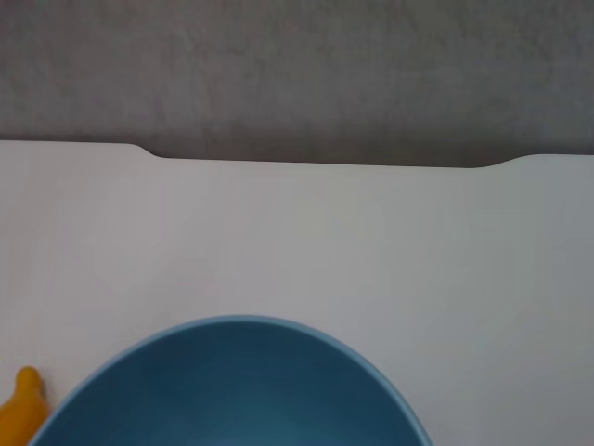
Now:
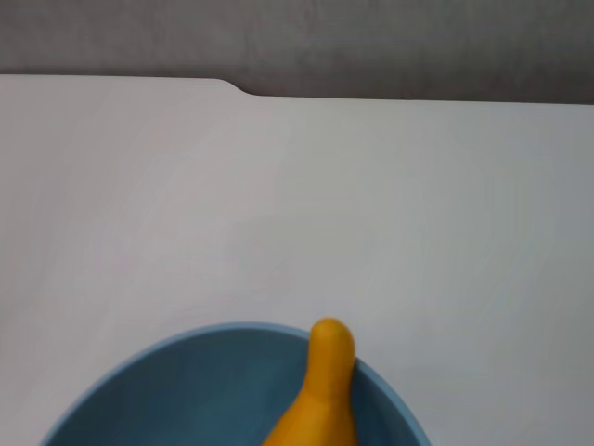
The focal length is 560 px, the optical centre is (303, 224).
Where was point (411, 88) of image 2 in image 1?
[301, 155]
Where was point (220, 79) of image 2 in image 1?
[133, 144]
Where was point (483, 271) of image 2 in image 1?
[341, 297]
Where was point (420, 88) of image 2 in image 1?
[309, 155]
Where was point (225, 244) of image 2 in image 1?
[117, 281]
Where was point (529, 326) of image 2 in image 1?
[374, 340]
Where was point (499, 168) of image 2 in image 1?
[364, 216]
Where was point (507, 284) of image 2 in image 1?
[360, 307]
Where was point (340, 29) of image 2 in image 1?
[237, 101]
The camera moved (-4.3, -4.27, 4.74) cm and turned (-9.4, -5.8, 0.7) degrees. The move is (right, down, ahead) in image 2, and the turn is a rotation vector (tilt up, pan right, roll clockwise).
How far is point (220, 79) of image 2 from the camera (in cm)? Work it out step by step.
Match in image 1: (133, 144)
Lens distortion: small
Without the rotation = (133, 144) rotated by (9.4, 5.8, -0.7) degrees = (187, 52)
Parallax in x = 187 − 220 = -33 px
Pixels from centre = 187 − 303 = -116 px
Depth = (focal length × move right − pixels from centre × move ahead) / parallax = (560 × (-4.3) − (-116) × 4.74) / (-33) = (-2408 − (-549.84)) / (-33) = -1858.16 / (-33) = 56.3 cm
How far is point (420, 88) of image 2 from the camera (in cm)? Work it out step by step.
Match in image 1: (309, 155)
Lens distortion: small
Without the rotation = (309, 155) rotated by (9.4, 5.8, -0.7) degrees = (366, 58)
Parallax in x = 366 − 420 = -54 px
Pixels from centre = 366 − 303 = 63 px
Depth = (focal length × move right − pixels from centre × move ahead) / parallax = (560 × (-4.3) − 63 × 4.74) / (-54) = (-2408 − 298.62) / (-54) = -2706.62 / (-54) = 50.1 cm
